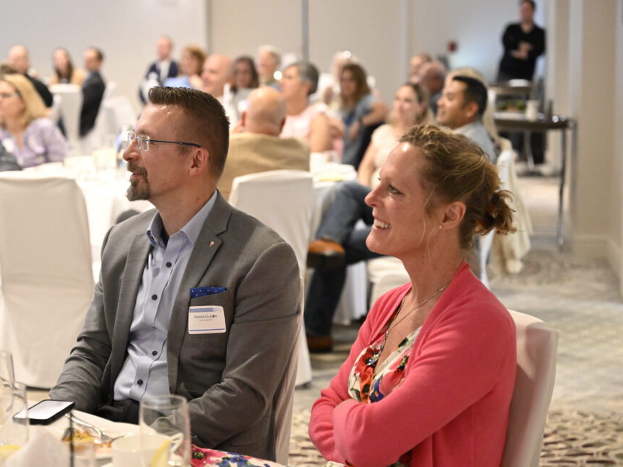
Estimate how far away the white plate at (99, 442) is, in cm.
153.9
